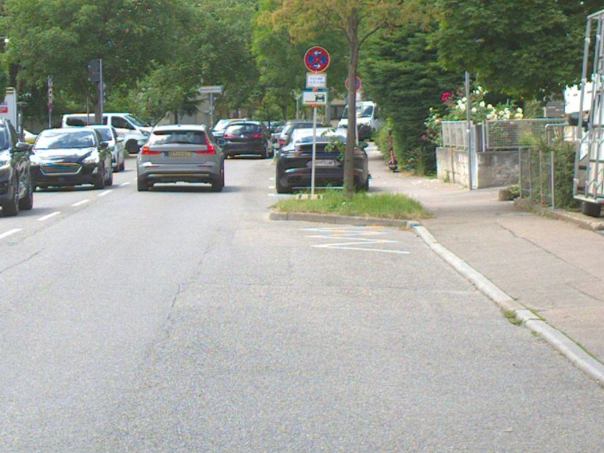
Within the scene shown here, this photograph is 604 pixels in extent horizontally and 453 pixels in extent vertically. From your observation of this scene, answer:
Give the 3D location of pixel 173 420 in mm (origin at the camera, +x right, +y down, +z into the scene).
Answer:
(-652, 974, 11729)

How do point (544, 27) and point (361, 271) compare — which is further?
point (544, 27)

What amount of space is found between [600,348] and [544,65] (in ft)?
66.1

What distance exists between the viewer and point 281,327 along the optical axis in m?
17.3

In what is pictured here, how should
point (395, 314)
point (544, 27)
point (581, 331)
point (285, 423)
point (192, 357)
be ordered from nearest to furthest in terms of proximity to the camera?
1. point (285, 423)
2. point (192, 357)
3. point (581, 331)
4. point (395, 314)
5. point (544, 27)

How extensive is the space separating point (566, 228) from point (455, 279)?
260 inches

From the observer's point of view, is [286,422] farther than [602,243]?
No

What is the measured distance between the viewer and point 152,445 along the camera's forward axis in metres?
10.9

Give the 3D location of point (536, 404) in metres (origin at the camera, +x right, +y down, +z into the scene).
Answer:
(1.28, 0.96, 12.76)

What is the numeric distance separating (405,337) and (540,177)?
21.5 meters

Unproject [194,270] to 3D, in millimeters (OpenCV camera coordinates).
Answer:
(-1081, 442, 23340)

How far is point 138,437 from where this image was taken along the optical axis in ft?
36.8

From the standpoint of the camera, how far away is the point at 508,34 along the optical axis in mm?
36088

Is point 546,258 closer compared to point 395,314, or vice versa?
point 395,314

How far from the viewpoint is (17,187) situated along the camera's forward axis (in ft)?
123

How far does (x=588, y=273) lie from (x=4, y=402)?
1080 centimetres

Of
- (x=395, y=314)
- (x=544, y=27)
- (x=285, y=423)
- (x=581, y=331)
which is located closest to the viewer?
(x=285, y=423)

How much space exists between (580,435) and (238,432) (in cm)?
167

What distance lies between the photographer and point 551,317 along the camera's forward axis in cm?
1800

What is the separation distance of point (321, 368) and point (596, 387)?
177cm

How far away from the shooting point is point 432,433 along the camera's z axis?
450 inches

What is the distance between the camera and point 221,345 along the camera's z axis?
15757mm

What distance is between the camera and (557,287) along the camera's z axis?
20.9 m
